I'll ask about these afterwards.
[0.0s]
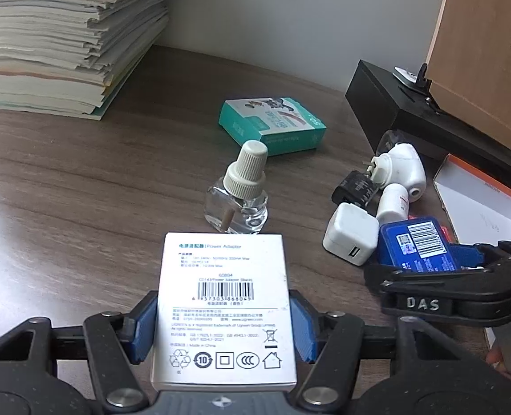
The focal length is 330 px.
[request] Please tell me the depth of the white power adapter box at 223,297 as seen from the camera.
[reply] Somewhere near 13.8 cm.
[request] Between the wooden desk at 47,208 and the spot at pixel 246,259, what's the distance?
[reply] approx 17.1 cm
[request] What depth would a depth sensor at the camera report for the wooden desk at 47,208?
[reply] Approximately 22.0 cm.
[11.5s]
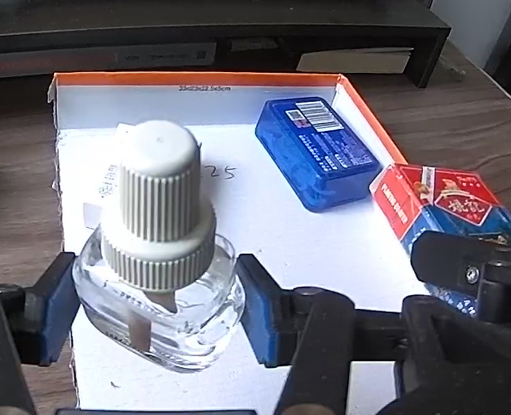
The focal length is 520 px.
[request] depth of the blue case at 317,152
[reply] Somewhere near 35.9 cm.
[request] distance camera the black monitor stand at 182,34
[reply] Looks like 36.7 cm.
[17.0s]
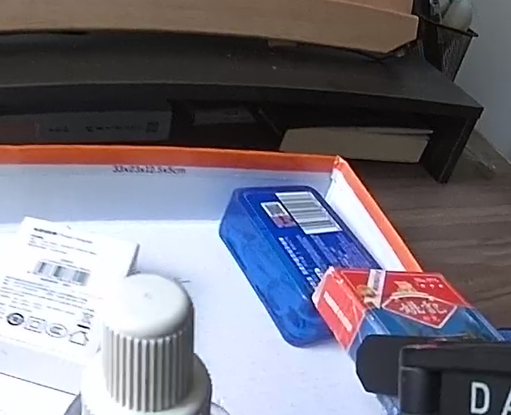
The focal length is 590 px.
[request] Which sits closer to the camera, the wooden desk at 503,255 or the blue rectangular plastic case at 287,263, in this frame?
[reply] The blue rectangular plastic case.
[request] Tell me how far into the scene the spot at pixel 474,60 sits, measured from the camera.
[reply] The camera is 73.8 cm from the spot at pixel 474,60.
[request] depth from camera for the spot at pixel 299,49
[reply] Its depth is about 41.5 cm.
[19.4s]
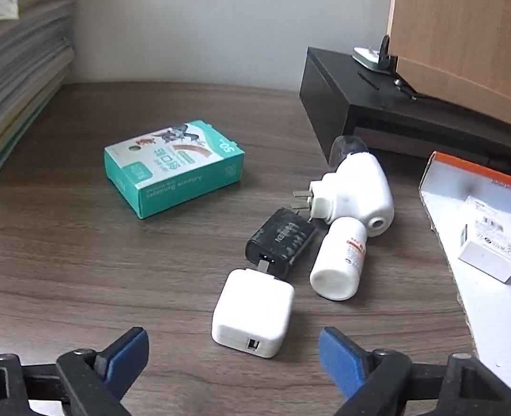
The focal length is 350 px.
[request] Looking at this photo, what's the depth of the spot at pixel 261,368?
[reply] 19.0 cm.
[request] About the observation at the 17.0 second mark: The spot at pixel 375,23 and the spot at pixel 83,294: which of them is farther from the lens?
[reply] Probably the spot at pixel 375,23.
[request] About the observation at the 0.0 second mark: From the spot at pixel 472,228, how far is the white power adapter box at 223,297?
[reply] Best guess: 39.1 cm.
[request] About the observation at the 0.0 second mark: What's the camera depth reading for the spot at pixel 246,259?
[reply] Close to 15.1 cm.
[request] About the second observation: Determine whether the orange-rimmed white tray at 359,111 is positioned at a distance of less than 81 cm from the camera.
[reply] yes
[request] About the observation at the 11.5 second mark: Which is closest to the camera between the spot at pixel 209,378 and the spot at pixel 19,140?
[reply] The spot at pixel 209,378, it seems.
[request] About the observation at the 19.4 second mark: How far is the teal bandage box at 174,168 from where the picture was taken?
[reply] I'd say 27.0 cm.
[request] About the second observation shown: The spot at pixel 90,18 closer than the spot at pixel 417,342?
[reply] no
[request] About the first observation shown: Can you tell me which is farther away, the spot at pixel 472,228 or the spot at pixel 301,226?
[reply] Probably the spot at pixel 472,228.
